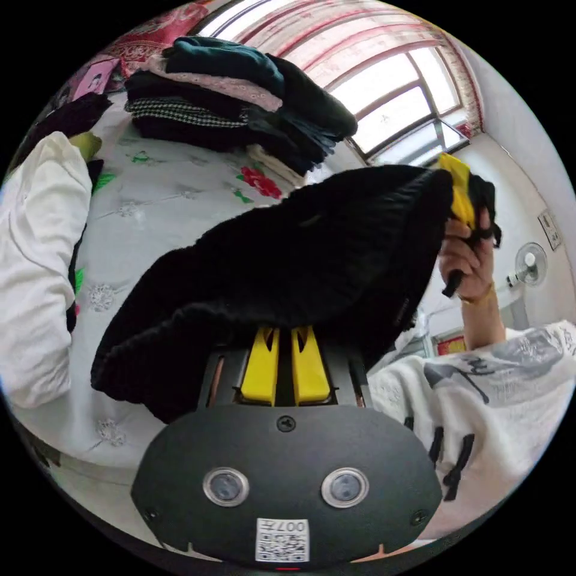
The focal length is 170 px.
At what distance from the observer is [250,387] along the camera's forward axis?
62 millimetres

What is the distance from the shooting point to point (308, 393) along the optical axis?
61mm

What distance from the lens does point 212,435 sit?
39 mm

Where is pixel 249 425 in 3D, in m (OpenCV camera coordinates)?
(-0.013, 0.043, 0.044)

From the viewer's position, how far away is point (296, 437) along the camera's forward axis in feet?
0.135

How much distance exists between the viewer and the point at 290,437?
0.136ft

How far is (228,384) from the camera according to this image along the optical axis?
6.3 cm

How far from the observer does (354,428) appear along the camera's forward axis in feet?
0.140

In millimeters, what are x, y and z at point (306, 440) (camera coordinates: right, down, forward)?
(5, 46, 41)

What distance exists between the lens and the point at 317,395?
0.061 metres

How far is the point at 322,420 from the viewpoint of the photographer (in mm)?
46

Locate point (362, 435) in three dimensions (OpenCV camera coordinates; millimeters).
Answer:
(24, 47, 40)
